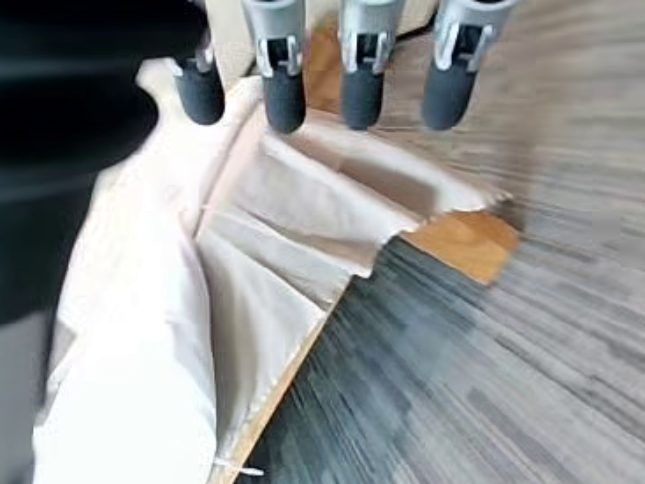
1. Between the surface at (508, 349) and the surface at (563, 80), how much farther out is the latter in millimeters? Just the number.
192
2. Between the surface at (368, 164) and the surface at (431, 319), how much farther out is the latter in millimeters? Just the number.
237
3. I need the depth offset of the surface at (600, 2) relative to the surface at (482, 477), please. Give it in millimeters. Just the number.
268
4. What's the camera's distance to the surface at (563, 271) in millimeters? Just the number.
909
